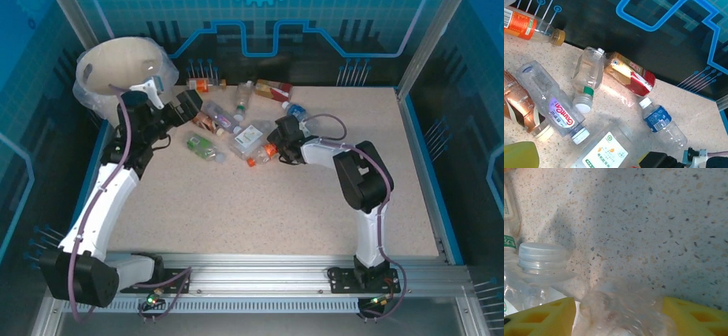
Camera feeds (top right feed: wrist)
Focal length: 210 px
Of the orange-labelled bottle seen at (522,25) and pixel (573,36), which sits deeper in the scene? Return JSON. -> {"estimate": "pixel (573,36)"}
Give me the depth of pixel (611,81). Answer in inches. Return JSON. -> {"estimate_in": 23.2}
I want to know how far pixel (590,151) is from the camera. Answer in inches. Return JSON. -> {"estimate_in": 15.4}
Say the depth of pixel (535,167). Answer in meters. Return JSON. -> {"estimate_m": 0.098}
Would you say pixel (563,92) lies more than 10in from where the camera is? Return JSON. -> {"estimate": true}
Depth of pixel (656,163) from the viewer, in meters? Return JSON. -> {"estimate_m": 0.398}
